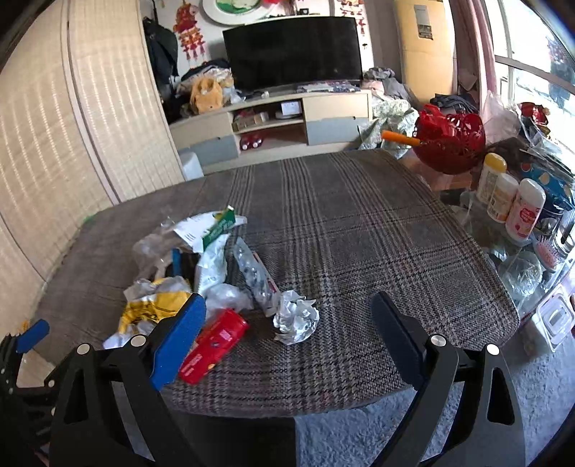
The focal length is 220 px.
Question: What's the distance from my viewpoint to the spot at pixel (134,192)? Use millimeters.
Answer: About 775 mm from the camera.

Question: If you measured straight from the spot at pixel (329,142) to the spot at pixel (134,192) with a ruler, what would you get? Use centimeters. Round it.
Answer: About 127 cm, straight-line.

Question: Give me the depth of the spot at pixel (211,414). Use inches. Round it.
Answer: Approximately 6 in.

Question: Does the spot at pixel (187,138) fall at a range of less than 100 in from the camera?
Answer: Yes.

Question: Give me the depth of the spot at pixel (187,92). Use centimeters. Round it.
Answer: Close to 130 cm.

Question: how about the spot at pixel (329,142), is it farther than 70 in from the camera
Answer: No.

